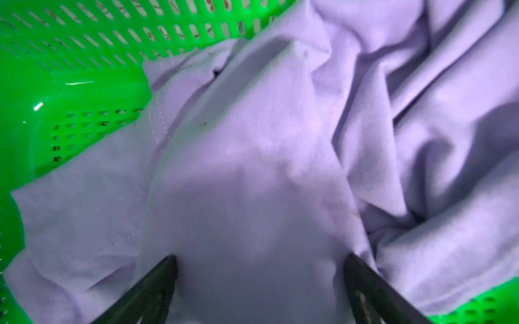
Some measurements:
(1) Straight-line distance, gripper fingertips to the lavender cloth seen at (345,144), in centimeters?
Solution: 7.1 cm
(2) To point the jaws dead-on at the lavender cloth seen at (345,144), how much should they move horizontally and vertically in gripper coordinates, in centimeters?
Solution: Right: 3.9 cm / up: 5.8 cm
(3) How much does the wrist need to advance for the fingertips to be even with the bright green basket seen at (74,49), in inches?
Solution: 1.8 in
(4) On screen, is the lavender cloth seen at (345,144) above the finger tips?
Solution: Yes
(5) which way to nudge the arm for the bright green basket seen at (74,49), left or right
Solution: Left
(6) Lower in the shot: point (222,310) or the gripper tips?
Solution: Point (222,310)
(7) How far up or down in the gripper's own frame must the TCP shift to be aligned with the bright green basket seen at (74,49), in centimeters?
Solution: Up: 9.4 cm
